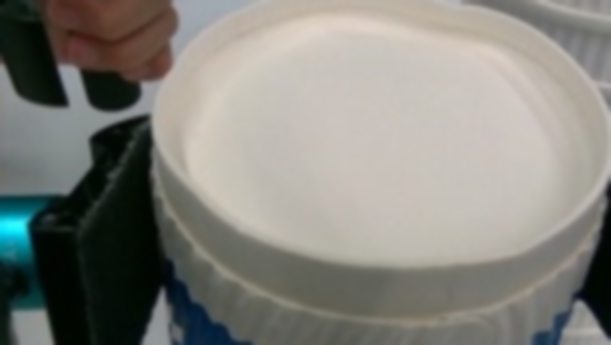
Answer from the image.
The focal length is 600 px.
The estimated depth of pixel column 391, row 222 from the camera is 6.9 centimeters.
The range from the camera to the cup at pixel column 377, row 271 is 6.1 centimeters.
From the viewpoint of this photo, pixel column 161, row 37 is 24.4 centimeters away.
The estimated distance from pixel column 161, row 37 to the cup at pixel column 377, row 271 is 20.4 centimeters.
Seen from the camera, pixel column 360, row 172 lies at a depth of 7.4 centimeters.
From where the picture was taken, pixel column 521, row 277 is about 6.6 centimeters away.
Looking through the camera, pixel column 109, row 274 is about 7.7 centimeters away.
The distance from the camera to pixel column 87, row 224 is 7.1 centimeters.
